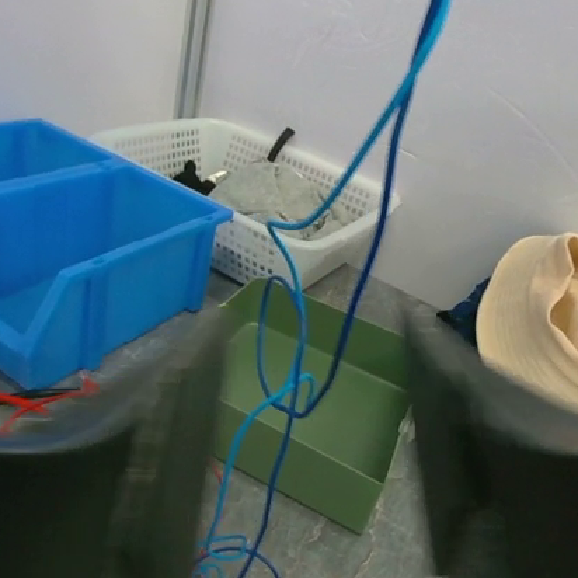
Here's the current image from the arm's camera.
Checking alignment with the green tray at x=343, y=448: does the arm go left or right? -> right
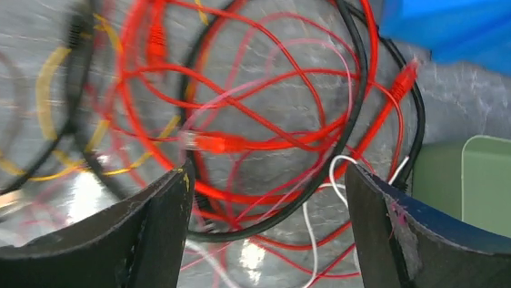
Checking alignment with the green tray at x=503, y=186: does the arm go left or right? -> right
